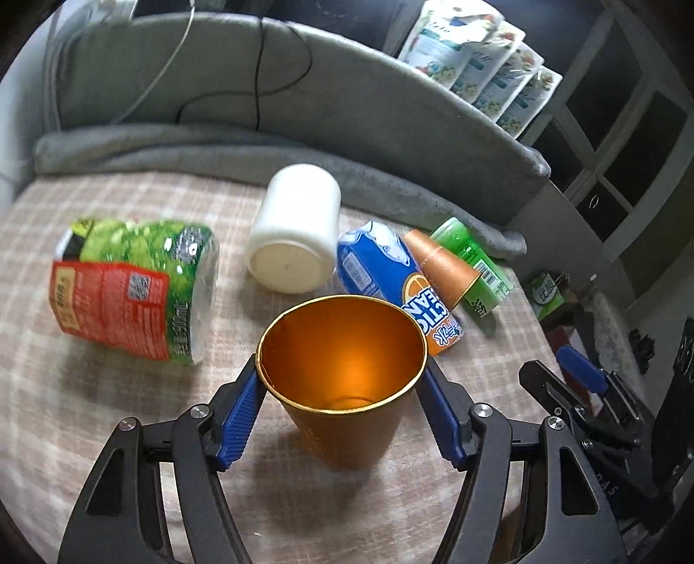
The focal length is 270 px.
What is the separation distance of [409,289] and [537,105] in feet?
1.770

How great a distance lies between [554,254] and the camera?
0.555 m

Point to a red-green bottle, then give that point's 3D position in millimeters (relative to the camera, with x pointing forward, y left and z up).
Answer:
[130, 286], at (96, 98, 1)

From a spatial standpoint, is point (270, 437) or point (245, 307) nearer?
point (270, 437)

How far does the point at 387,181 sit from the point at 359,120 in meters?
0.090

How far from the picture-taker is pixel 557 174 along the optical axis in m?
1.175

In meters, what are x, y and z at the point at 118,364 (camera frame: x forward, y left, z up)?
(0.127, 0.150, -0.051)

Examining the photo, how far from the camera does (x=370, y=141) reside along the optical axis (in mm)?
311

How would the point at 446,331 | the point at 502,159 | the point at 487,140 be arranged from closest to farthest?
the point at 446,331 → the point at 487,140 → the point at 502,159

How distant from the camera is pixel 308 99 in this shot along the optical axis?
0.255 meters

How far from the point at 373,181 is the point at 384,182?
0.015 meters

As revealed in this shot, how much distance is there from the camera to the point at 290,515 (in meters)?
0.118

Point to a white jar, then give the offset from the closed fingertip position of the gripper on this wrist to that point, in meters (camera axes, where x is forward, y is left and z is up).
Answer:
(295,239), offset (0.044, 0.031, 0.068)

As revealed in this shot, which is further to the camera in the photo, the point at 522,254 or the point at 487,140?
the point at 522,254

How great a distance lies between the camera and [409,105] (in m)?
0.271

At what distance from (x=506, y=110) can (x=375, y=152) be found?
1.112 feet

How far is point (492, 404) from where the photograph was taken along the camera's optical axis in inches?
9.04

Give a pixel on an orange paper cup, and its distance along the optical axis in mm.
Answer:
(347,417), 84 mm

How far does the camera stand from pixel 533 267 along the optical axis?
593 mm

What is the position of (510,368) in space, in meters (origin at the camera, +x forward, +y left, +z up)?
(0.275, -0.210, -0.100)
